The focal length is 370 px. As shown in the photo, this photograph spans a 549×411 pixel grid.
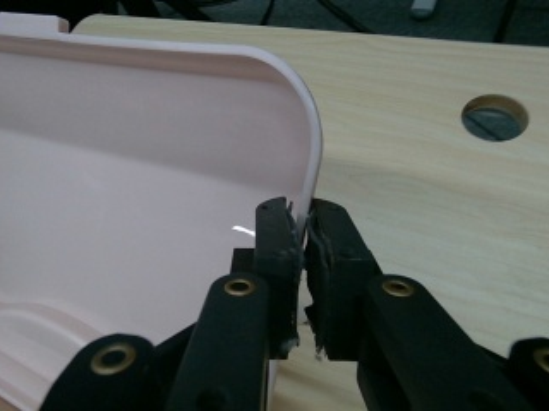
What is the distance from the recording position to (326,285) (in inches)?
3.06

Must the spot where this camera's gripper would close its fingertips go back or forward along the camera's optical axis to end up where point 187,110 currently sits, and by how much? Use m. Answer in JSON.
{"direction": "forward", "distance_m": 0.047}

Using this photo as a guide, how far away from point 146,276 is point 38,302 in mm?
78

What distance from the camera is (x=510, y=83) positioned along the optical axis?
0.324 metres

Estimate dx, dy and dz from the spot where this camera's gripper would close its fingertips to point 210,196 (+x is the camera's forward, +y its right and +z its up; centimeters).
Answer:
(5.3, -3.5, 1.1)

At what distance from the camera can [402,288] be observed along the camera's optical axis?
0.235 ft

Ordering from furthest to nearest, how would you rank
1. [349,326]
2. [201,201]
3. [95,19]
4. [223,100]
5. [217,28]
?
[95,19] > [217,28] > [201,201] > [223,100] > [349,326]

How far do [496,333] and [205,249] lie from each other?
0.200 metres

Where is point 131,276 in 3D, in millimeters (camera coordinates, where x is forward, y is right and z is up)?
(182, -71, -35)

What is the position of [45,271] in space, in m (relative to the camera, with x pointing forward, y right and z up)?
(0.201, -0.126, -0.036)

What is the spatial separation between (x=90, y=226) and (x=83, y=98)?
0.211 feet

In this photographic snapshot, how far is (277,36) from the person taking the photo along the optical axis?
0.418m

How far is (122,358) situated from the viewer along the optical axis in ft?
0.183

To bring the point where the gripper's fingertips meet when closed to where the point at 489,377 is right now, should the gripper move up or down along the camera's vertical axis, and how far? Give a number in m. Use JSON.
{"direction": "down", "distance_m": 0.017}

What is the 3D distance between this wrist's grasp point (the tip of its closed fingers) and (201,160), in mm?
70

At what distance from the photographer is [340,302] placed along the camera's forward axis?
0.077 m

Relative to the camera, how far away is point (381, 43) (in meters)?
0.378

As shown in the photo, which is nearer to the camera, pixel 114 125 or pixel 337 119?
pixel 114 125

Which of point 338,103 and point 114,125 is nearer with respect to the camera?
point 114,125

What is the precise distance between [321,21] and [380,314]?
4.806 feet

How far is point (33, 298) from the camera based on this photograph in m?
0.205

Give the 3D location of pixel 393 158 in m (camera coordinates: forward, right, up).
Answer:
(0.316, 0.100, 0.040)

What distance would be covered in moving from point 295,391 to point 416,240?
0.138 meters

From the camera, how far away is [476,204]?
283 millimetres

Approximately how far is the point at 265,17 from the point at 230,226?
4.807 ft

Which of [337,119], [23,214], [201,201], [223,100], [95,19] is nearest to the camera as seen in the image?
[223,100]

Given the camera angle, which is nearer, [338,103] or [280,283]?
[280,283]
